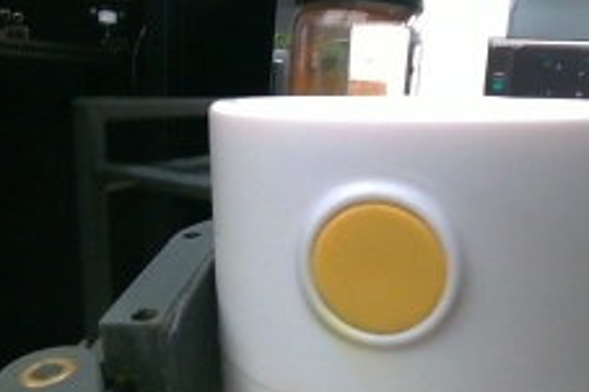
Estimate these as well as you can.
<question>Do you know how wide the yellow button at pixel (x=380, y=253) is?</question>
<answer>14 mm.</answer>
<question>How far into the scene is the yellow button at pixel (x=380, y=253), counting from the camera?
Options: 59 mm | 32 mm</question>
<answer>59 mm</answer>
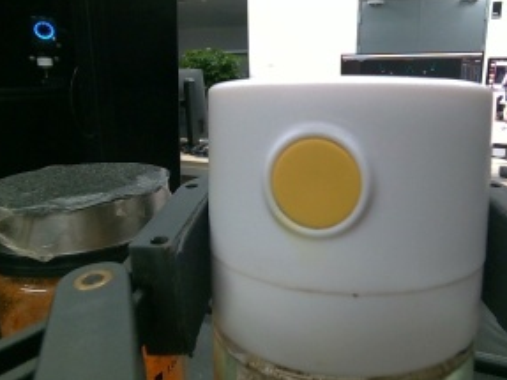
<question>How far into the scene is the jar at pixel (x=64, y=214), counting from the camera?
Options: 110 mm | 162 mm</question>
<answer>110 mm</answer>
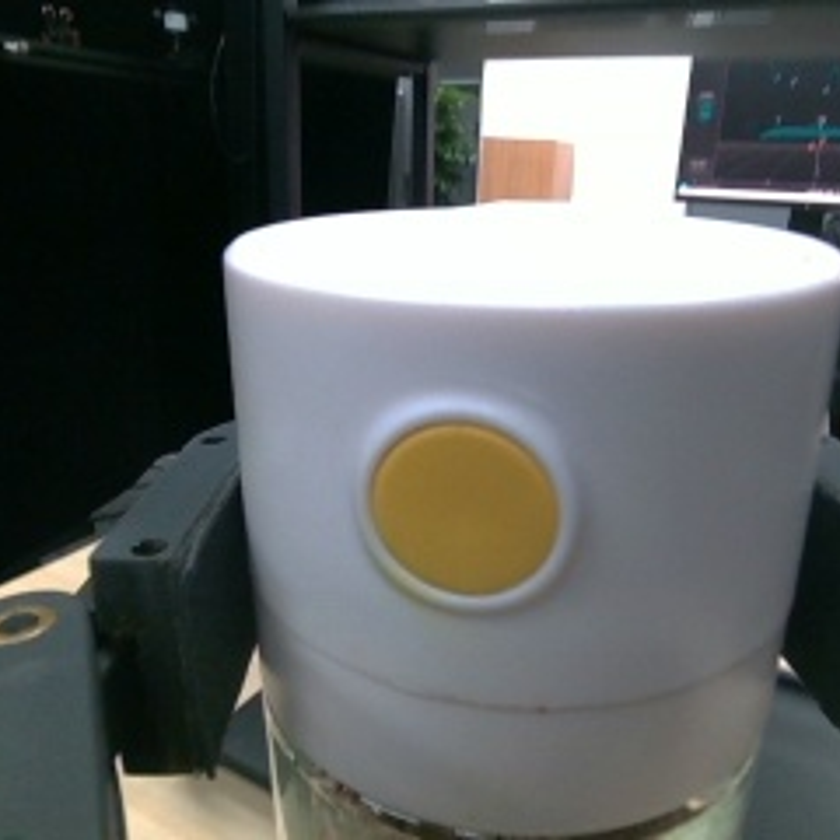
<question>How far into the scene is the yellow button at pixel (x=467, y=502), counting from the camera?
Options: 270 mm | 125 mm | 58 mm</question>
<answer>58 mm</answer>
